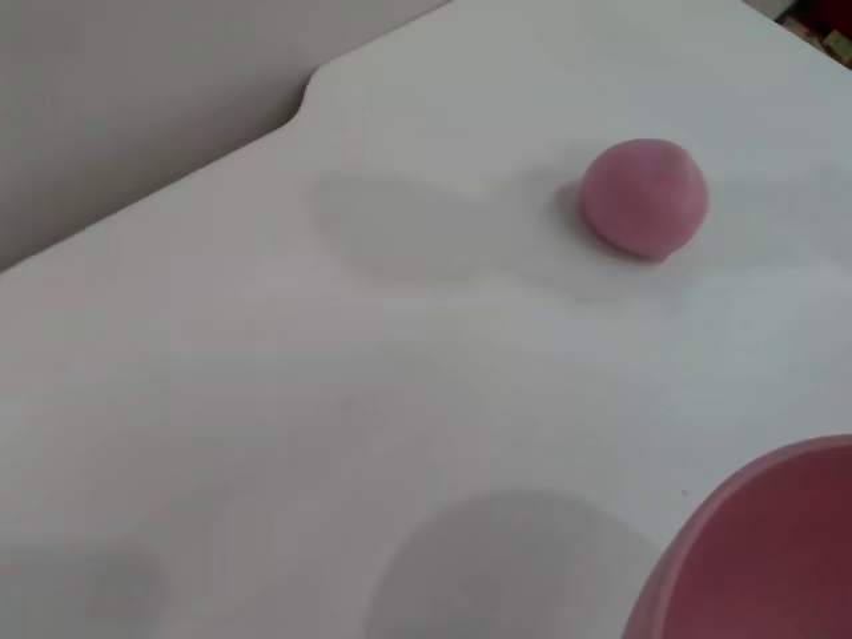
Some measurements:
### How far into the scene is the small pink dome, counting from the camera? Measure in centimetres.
41.5

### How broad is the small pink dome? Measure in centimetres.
6.5

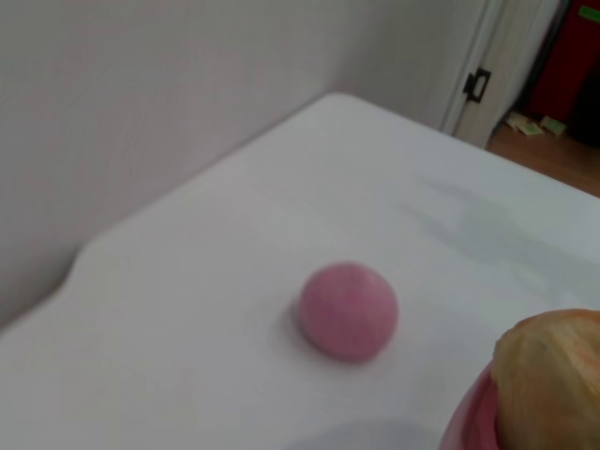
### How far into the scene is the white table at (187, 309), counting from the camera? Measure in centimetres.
38.8

